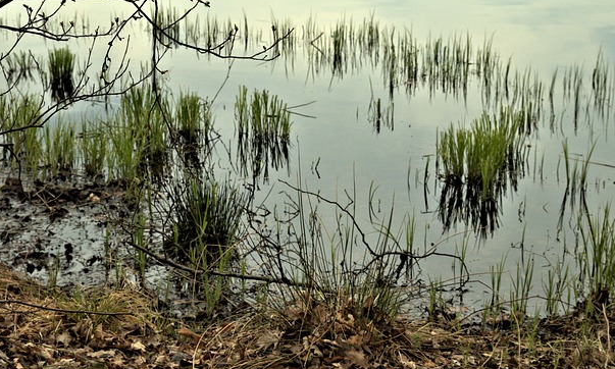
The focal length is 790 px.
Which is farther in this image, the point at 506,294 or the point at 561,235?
the point at 561,235

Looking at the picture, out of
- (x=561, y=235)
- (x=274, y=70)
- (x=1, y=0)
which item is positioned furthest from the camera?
(x=274, y=70)

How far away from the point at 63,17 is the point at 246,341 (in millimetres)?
15596

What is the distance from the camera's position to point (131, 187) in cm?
742

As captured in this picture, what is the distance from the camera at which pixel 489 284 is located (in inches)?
237

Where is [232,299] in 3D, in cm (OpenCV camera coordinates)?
(-54, 82, 559)

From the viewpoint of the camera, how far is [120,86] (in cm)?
1149

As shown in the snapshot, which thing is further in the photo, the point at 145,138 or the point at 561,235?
the point at 145,138

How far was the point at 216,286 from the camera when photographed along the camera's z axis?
5.31 m

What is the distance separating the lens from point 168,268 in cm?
604

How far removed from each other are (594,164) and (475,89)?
3.45 metres

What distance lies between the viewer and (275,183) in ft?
27.4

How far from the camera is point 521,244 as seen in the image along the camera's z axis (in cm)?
681

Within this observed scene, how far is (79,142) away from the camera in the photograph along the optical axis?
868 centimetres

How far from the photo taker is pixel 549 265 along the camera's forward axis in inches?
249

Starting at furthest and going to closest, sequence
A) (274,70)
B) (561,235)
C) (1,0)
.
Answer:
1. (274,70)
2. (561,235)
3. (1,0)

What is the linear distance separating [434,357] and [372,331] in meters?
0.46

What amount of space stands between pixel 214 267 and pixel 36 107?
3940 mm

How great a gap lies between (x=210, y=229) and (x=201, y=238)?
40 centimetres

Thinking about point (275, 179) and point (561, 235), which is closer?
point (561, 235)

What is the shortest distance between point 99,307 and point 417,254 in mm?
2752

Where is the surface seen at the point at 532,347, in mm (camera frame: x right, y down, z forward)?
(1316, 950, 4594)

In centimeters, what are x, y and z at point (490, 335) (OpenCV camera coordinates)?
(116, 96, 500)
